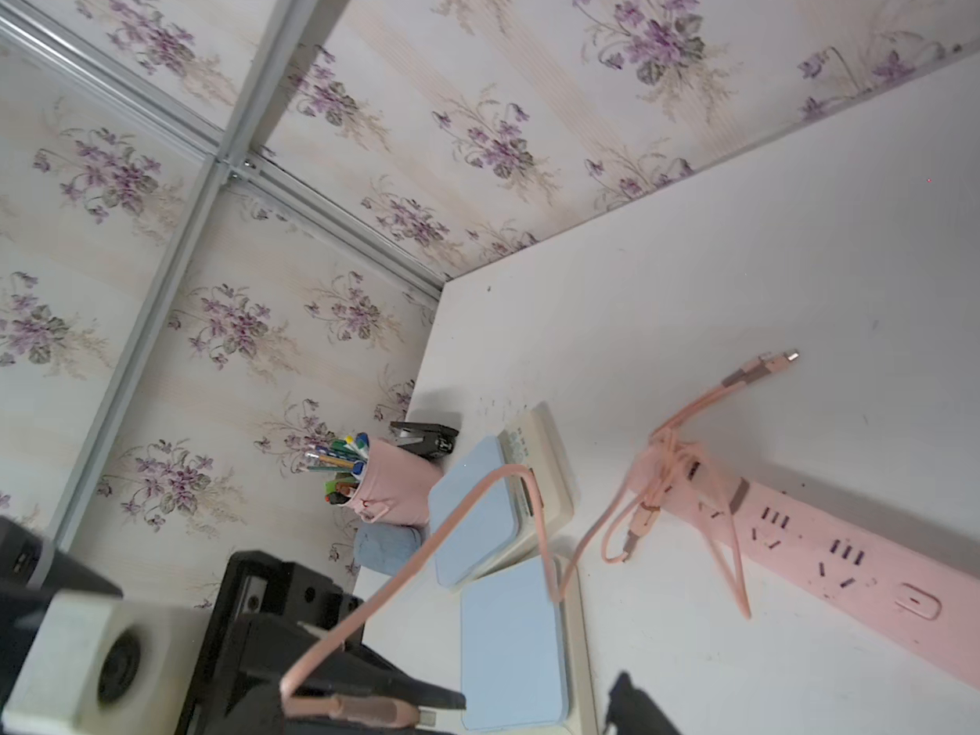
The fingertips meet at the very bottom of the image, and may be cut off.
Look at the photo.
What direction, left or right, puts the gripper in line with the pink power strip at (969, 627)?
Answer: right
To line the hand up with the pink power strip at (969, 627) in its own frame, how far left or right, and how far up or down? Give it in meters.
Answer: 0.250 meters to the right, then 0.107 meters down
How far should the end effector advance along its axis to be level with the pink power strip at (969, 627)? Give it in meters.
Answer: 0.121 meters
